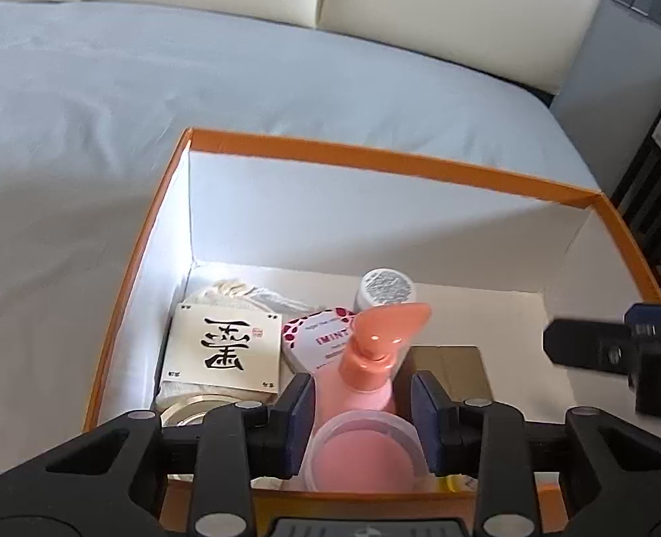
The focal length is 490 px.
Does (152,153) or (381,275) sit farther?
(152,153)

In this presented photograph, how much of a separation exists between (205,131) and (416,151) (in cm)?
31.9

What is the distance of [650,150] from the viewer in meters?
0.90

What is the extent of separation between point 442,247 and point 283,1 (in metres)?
0.62

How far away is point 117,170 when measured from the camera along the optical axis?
432 millimetres

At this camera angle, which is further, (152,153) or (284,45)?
(284,45)

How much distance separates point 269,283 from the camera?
0.36 m

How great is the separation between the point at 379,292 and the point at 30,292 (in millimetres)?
258

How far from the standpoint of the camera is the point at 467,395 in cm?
25.0

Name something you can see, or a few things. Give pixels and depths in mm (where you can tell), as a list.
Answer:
- pink tub [364, 452]
- pink pump bottle [373, 359]: 227 mm

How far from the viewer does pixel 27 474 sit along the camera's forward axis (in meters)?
0.07

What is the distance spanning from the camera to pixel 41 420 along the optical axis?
0.831ft

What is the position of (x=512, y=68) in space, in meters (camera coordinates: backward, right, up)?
(-0.792, 0.325, 0.365)

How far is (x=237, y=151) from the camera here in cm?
29.8

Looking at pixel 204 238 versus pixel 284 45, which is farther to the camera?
pixel 284 45

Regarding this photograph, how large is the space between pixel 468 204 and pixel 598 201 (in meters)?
0.10

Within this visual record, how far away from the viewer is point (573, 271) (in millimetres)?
353

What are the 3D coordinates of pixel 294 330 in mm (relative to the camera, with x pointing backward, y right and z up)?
(-310, -23, -40)
